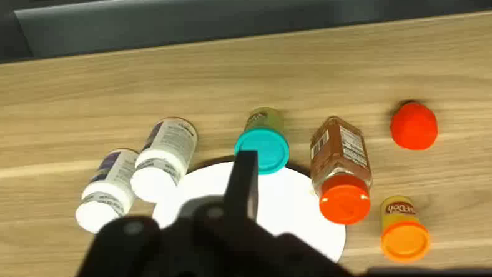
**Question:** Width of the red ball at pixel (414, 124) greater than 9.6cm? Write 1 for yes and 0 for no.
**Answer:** 0

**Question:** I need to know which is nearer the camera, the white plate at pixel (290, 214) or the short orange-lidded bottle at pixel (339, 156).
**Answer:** The short orange-lidded bottle.

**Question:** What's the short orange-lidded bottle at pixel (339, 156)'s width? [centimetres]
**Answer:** 5.6cm.

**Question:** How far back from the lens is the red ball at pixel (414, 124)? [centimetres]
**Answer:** 43.0cm.

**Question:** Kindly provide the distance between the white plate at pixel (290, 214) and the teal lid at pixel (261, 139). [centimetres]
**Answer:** 15.1cm.

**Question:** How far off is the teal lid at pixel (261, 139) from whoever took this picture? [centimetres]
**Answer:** 41.9cm.

